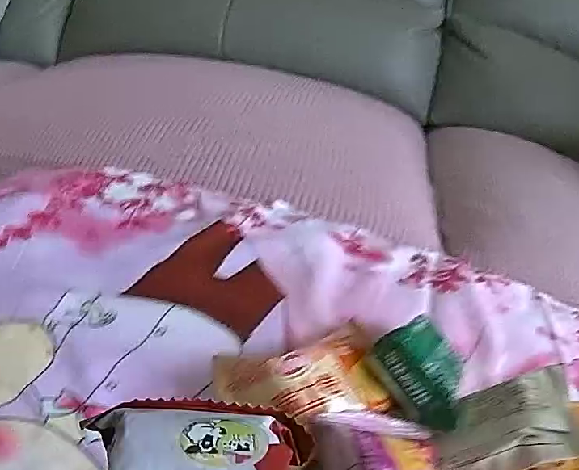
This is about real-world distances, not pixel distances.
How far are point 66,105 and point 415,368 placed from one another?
1.909ft

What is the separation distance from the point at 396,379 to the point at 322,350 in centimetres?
3.9

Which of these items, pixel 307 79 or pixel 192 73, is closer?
pixel 192 73

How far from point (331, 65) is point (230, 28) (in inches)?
7.84

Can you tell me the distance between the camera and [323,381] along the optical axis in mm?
202

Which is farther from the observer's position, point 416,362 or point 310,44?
point 310,44

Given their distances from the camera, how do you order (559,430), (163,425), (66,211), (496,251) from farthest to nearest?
(496,251)
(66,211)
(559,430)
(163,425)

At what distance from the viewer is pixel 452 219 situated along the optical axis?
0.553m

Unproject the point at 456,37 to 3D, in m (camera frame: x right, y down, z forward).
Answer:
(0.344, -0.409, 0.911)

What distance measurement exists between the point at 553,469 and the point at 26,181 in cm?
42.2

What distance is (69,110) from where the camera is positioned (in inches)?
23.43

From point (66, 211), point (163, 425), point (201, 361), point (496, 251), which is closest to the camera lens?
point (163, 425)

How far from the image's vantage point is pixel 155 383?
8.52 inches

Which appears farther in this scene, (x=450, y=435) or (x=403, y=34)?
(x=403, y=34)

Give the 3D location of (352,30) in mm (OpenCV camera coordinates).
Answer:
(134, -399, 902)

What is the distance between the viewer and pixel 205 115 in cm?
61.2

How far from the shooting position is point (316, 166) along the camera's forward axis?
0.531 meters

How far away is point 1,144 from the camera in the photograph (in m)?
0.518

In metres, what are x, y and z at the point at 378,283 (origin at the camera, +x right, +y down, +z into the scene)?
(0.061, 0.031, 0.336)

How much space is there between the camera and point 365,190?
51.0 centimetres

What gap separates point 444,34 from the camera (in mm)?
924

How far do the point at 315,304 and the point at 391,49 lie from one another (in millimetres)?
756

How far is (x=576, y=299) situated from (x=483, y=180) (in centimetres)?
24.4
